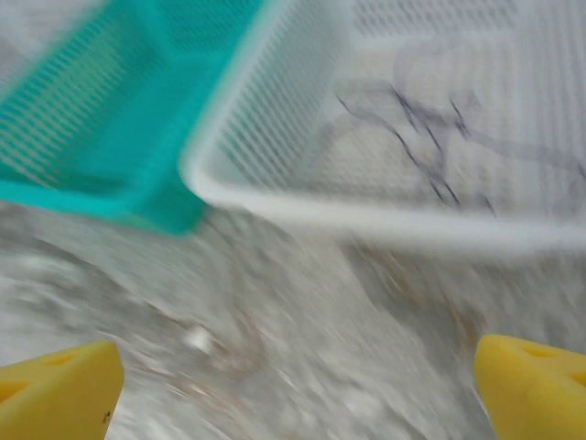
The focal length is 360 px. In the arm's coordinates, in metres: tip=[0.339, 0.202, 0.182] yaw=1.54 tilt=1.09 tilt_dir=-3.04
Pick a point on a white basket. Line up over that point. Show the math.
White basket: at (414, 124)
Going straight down, the gripper lands at: (362, 427)
Offset right in the image ≈ 0.081 m
Offset up in the image ≈ 0.247 m
Image right, in the arm's axes = (cos(yaw), sin(yaw)) = (cos(1.54), sin(1.54)) = (0.031, 1.000)
Image up, in the arm's axes = (-sin(yaw), cos(yaw)) = (-1.000, 0.031)
Move = offset right · image right + offset up · image up = 0.081 · (0.031, 1.000) + 0.247 · (-1.000, 0.031) = (-0.244, 0.089) m
Goal = tip + move = (0.339, 0.202) + (-0.244, 0.089) = (0.095, 0.291) m
Length of the move = √((-0.244)² + 0.089²) = 0.260 m
Already lined up (within 0.02 m)? 0.260 ≥ 0.02, so no
